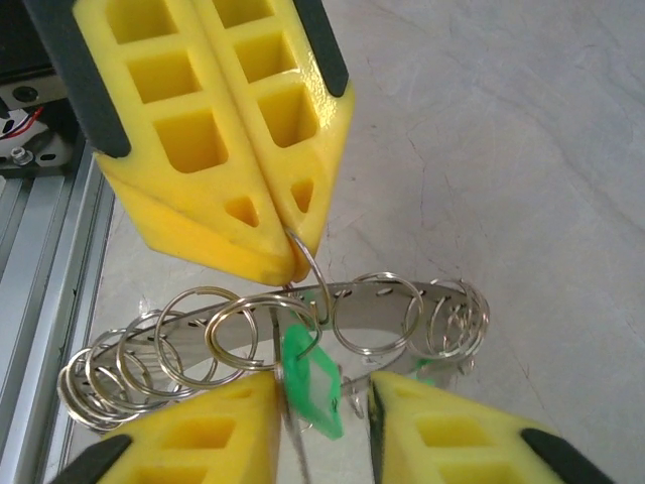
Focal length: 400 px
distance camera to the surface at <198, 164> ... 78 mm
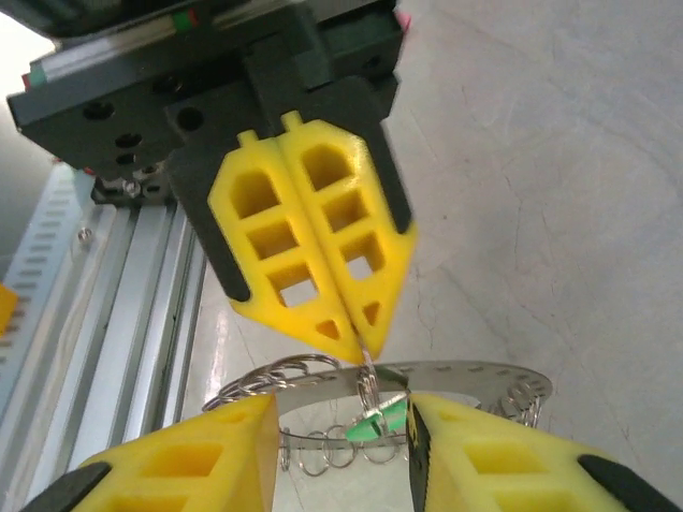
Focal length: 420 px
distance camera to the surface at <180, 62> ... 96 mm
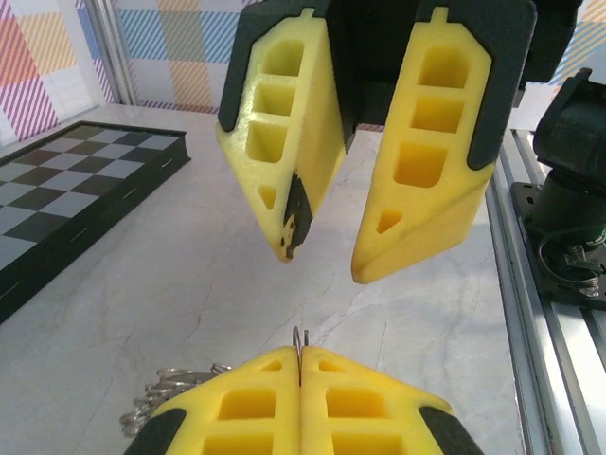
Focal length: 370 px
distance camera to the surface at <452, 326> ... 292 mm
